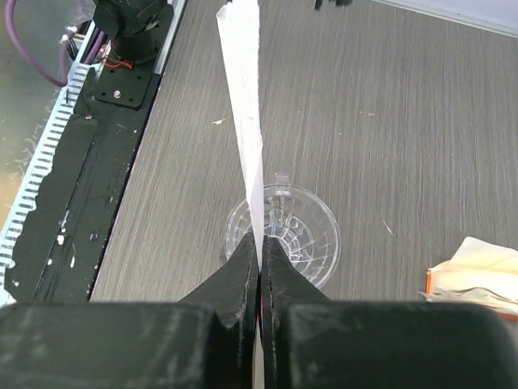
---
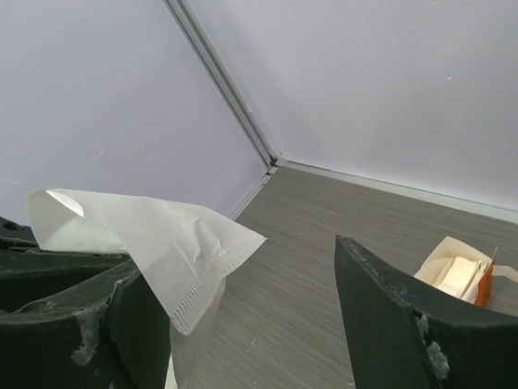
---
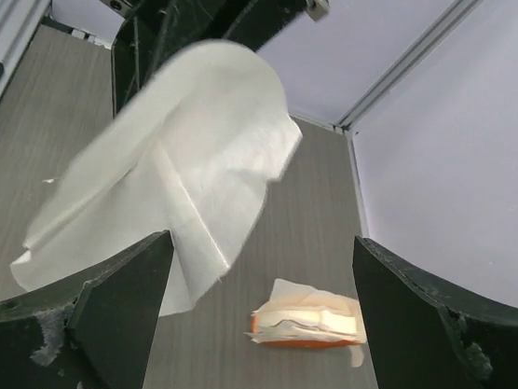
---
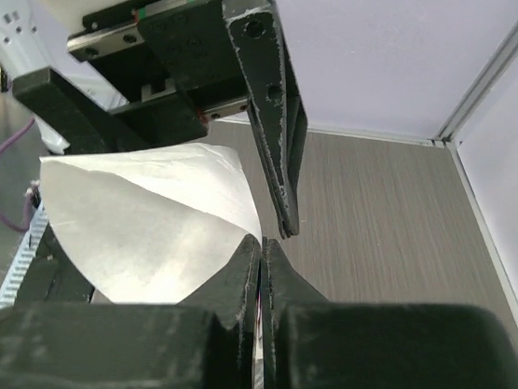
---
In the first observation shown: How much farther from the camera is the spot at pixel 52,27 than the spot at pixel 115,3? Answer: 13.7 cm
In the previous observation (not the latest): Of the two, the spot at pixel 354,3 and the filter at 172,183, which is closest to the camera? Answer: The filter at 172,183
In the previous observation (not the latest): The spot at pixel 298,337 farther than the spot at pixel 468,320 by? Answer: 42.4 cm
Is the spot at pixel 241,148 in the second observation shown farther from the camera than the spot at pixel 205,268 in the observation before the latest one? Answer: Yes
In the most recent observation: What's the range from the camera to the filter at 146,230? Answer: 17.1 cm
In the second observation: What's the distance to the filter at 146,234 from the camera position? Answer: 13.5 cm
